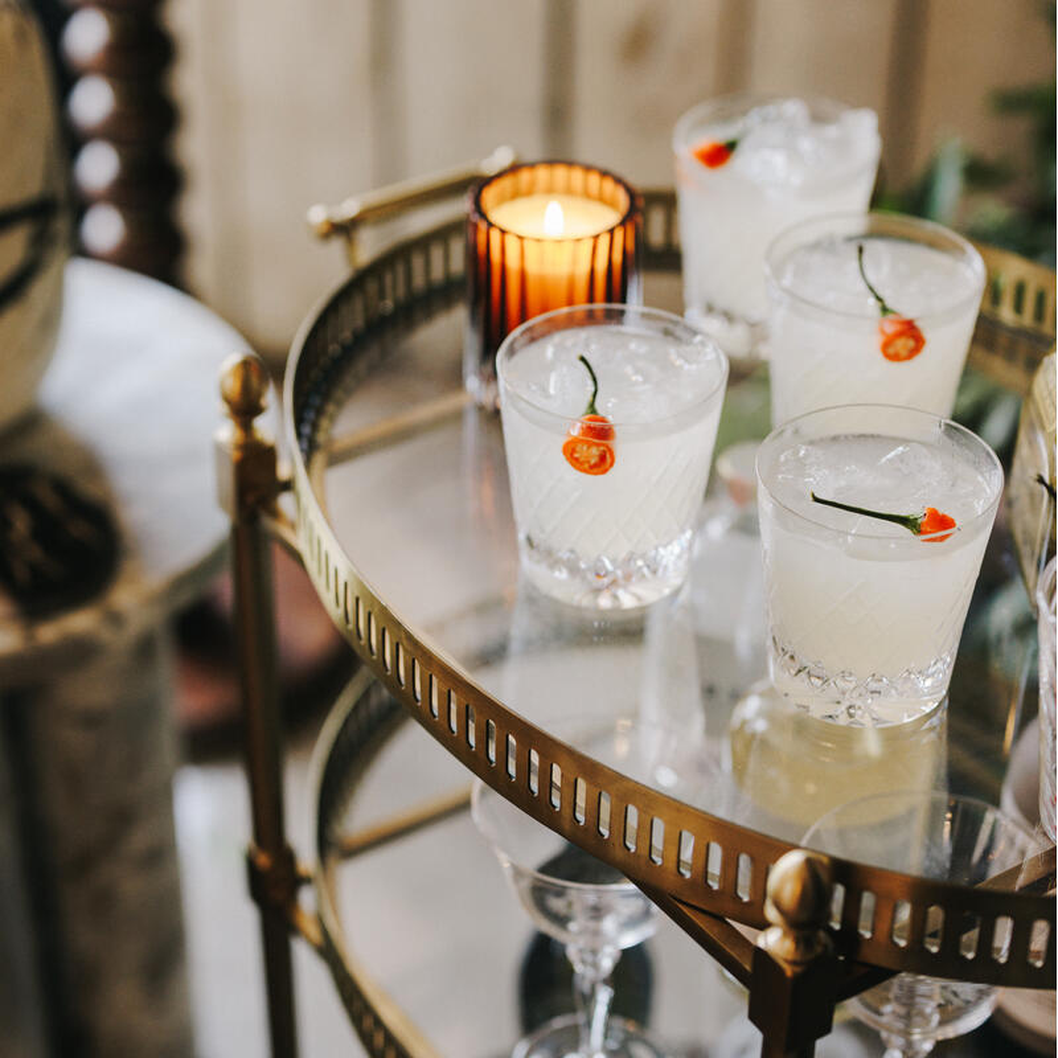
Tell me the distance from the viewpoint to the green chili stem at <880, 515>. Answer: Approximately 82.3 cm.
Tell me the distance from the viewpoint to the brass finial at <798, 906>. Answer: Approximately 74.5 cm.
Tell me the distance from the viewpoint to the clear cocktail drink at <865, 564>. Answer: Approximately 83.1 cm.
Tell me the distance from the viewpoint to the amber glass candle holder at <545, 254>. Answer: Approximately 100.7 cm.
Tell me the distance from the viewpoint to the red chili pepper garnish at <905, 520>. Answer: Approximately 82.1 cm.
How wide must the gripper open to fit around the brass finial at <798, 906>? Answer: Around 2.0 cm, I'd say.
